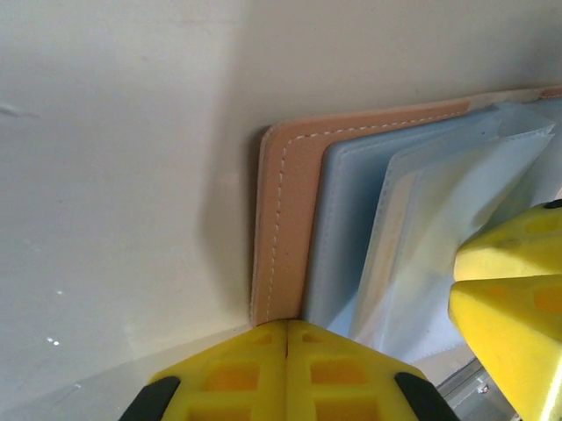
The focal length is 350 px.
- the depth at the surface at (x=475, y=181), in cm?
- about 10.4 centimetres
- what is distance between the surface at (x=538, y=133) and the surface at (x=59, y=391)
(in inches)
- about 6.0 inches
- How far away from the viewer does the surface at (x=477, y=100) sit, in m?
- about 0.092 metres
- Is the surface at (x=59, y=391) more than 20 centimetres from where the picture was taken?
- no
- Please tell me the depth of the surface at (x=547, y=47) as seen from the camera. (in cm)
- about 10.5 centimetres
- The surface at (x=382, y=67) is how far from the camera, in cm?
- about 7.2 centimetres
